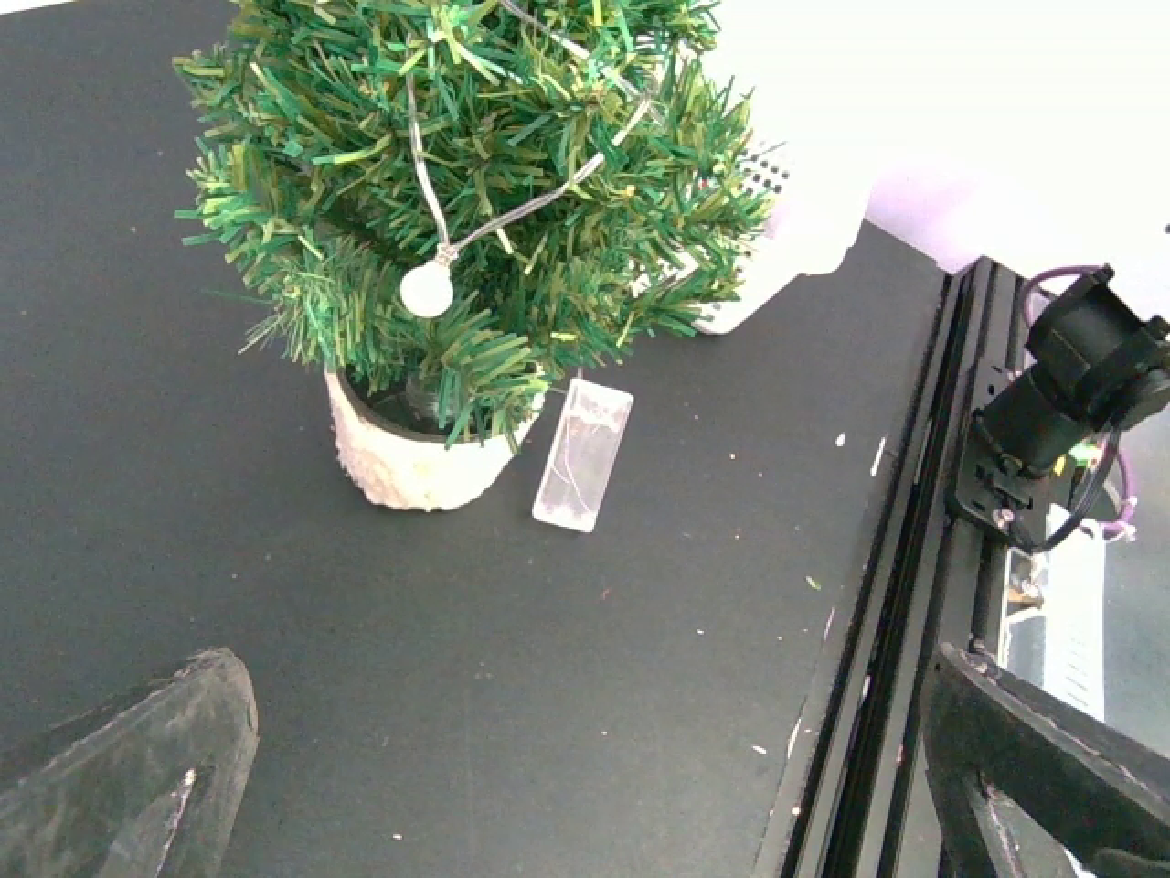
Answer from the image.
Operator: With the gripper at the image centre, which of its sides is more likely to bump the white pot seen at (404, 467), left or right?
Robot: Left
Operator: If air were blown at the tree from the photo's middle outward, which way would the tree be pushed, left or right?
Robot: Left
